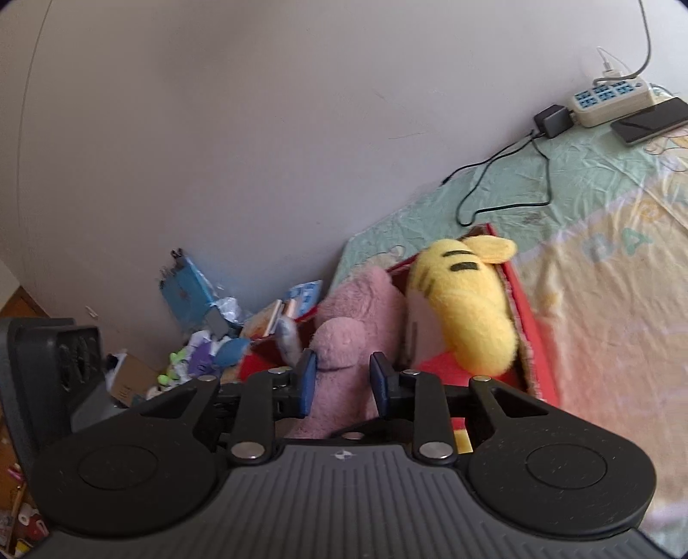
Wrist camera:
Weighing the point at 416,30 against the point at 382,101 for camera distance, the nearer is the point at 416,30.
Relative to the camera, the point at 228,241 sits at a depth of 83cm.
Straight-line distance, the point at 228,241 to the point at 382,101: 54cm.
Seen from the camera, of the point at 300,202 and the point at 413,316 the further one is the point at 300,202.
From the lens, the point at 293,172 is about 67cm away.
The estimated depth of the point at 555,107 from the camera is 42cm.
